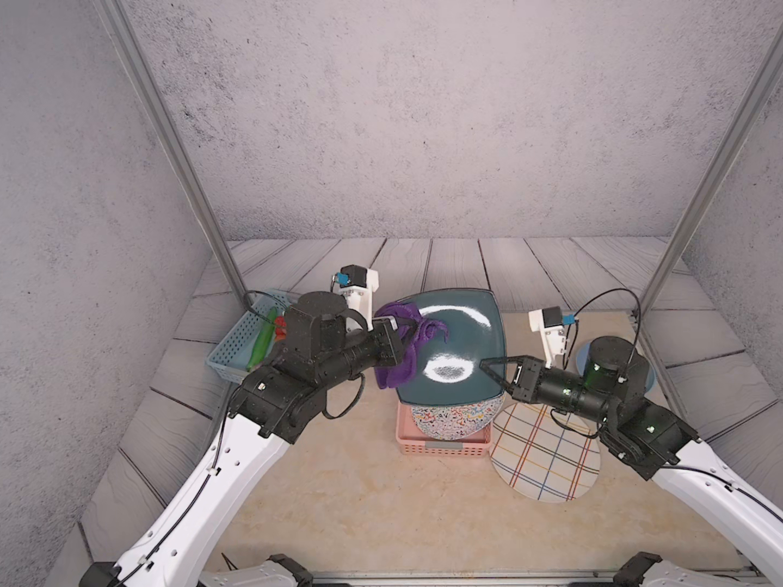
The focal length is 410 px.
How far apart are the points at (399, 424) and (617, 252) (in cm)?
75.3
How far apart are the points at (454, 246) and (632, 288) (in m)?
0.56
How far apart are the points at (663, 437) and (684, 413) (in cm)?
69.0
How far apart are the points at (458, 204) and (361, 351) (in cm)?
60.8
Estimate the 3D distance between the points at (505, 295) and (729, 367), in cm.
57.4
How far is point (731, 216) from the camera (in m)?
0.92
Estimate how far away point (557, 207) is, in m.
1.02
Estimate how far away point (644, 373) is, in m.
0.49
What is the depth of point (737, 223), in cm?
89.9
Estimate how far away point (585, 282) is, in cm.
119.8
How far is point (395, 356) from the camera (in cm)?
55.8
